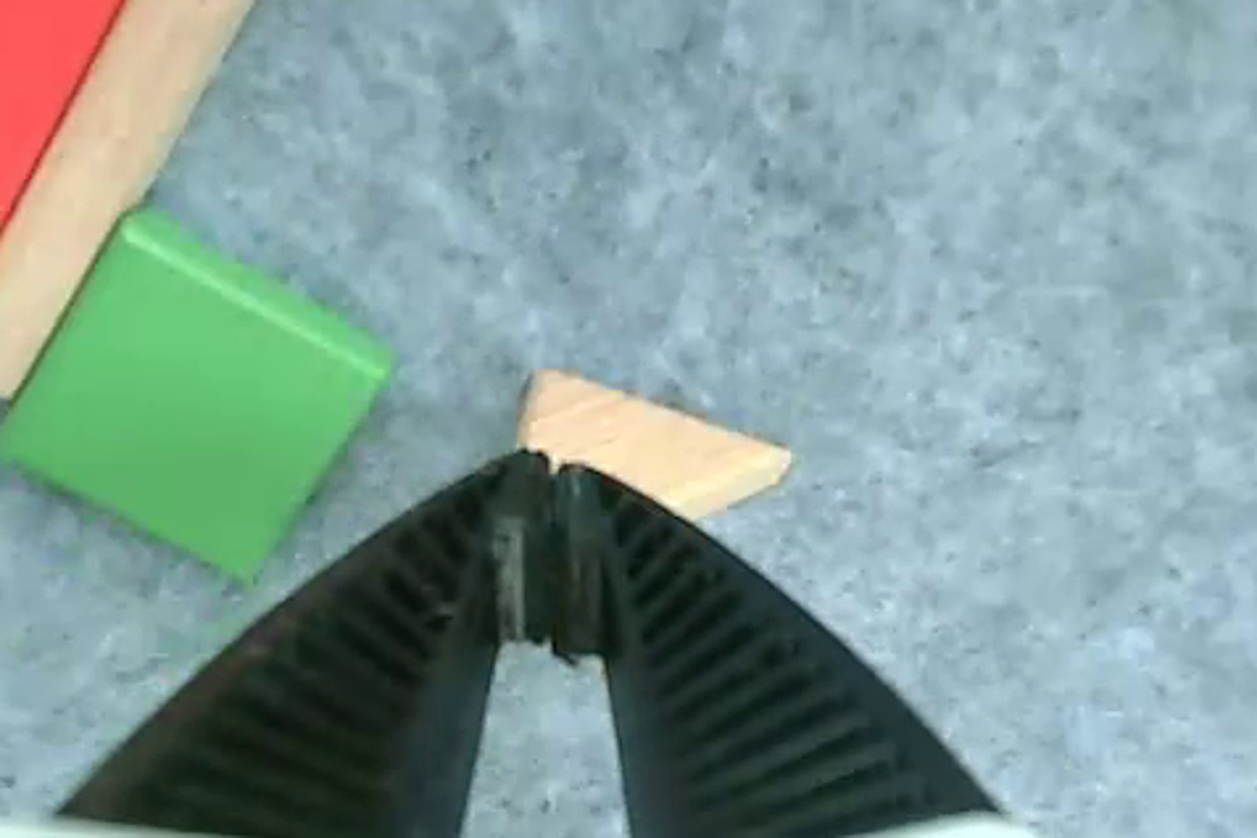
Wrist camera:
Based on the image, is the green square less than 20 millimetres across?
No.
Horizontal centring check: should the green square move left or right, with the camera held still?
Right.
